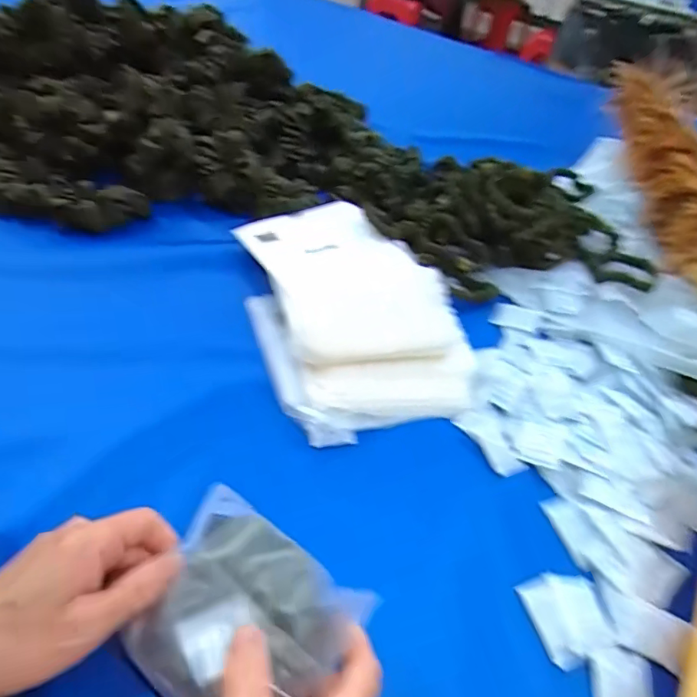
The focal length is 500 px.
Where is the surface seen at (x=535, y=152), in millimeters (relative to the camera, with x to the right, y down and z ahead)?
(383, -404, 1015)

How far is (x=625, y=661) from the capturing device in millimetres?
324

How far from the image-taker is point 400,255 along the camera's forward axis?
0.524 metres

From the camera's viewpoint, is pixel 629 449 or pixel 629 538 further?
pixel 629 449

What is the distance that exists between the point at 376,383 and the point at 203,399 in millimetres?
146

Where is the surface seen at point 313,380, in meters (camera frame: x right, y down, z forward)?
(-0.029, 0.026, 0.418)

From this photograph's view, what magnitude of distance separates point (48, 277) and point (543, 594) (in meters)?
0.499

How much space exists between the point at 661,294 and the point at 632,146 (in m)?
0.310

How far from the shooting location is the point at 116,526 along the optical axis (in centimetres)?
28.5

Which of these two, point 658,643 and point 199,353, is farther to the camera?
point 199,353

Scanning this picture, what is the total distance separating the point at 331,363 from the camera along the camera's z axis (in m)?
0.431

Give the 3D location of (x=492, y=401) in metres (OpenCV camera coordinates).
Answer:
(0.127, 0.046, 0.449)

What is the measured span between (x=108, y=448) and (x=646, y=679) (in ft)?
1.275

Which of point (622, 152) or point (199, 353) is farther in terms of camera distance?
point (622, 152)

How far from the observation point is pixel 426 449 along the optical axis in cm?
40.7

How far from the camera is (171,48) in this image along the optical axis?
65.0 cm

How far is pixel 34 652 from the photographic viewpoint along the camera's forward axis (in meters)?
0.238

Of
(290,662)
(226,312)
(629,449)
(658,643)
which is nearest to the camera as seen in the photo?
(290,662)

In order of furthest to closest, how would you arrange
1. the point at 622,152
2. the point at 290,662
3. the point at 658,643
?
1. the point at 622,152
2. the point at 658,643
3. the point at 290,662

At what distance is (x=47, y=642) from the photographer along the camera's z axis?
0.789ft

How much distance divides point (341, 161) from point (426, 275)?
274 millimetres

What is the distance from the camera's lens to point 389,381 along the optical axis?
0.433m

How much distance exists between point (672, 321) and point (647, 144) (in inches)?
13.63
